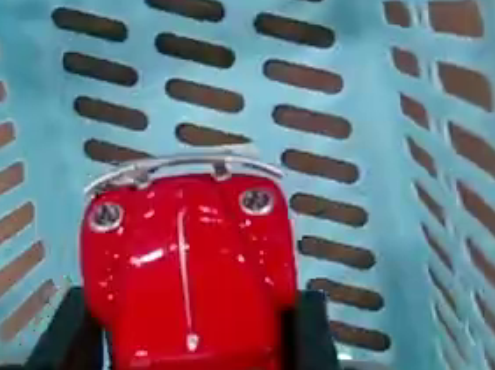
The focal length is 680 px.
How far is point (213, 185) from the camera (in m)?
0.143
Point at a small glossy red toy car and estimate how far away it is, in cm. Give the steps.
Position in the image: (186, 255)
Edges: (107, 334), (281, 334)
Size in pixels = 281 - 107 = 174 px
Actual size ~ 3.3 cm
Distance from the camera = focal length * actual size / size in pixels = 680 * 3.3 / 174 = 12.9 cm
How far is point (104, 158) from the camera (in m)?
0.333
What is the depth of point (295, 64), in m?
0.316
